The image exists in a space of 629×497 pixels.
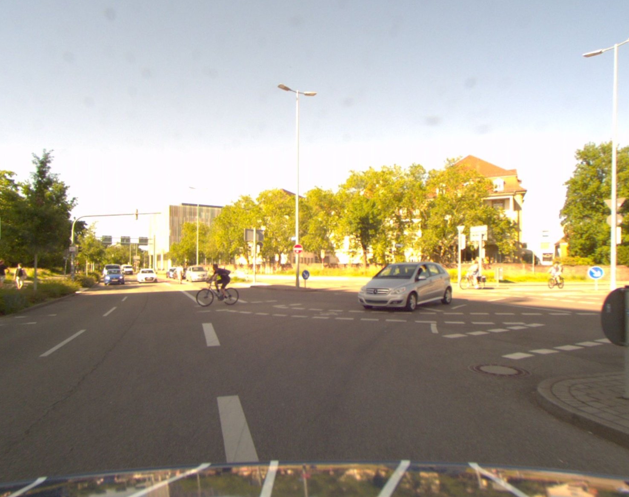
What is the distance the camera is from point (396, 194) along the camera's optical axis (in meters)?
73.7

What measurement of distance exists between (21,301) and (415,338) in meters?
13.4

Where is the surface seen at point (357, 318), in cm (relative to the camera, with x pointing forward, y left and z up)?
(1190, -124, -215)

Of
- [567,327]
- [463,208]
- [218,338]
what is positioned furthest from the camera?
[463,208]

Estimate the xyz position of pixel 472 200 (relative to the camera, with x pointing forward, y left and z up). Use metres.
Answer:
(59.36, -22.38, 6.75)

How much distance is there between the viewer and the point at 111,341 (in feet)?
27.4

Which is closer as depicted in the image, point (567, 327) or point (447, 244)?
point (567, 327)

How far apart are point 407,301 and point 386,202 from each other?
52356 mm

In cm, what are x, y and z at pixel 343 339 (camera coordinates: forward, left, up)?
(855, -58, -202)

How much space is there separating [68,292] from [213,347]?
1672cm

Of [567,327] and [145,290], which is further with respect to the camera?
[145,290]

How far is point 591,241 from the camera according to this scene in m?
82.5

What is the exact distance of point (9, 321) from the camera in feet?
37.5

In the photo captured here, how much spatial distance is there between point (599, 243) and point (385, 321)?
73819 millimetres

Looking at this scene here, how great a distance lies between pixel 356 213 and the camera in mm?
48922

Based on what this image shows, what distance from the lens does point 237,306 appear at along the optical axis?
15.5 m

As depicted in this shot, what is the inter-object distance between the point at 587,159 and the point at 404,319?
2936 inches

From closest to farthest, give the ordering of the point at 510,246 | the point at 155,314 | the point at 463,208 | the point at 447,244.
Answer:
1. the point at 155,314
2. the point at 510,246
3. the point at 463,208
4. the point at 447,244

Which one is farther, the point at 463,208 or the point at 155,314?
the point at 463,208

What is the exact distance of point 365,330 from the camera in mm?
9697

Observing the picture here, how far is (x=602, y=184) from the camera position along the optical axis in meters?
69.7

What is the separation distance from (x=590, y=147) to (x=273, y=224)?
181ft

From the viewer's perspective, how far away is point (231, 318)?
11.8 m
